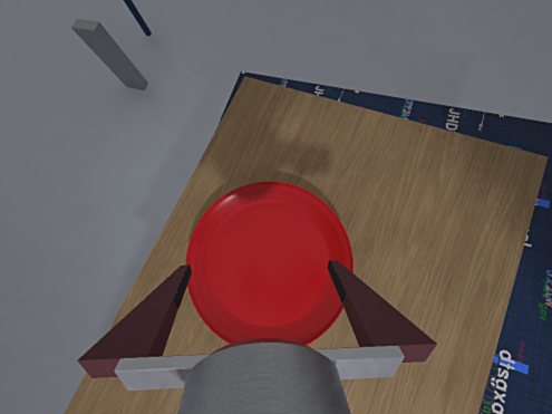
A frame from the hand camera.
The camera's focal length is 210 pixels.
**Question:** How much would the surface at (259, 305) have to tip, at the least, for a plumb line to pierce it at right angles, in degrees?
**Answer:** 0

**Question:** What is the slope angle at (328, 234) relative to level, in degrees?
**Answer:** 25

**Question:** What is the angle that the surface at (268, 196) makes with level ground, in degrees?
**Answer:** 26

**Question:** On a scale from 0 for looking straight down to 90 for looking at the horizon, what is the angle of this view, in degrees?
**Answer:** 18

